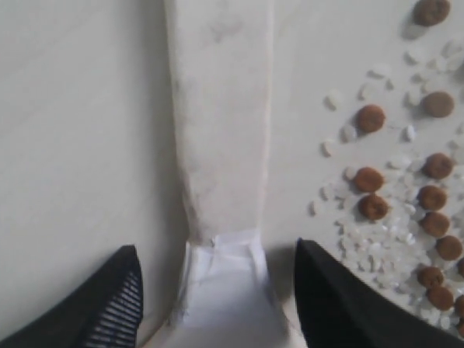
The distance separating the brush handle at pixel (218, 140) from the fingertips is 4.4 cm.
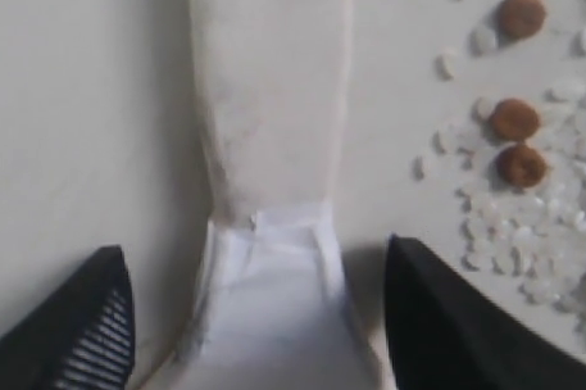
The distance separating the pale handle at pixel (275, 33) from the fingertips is 5.0 cm.
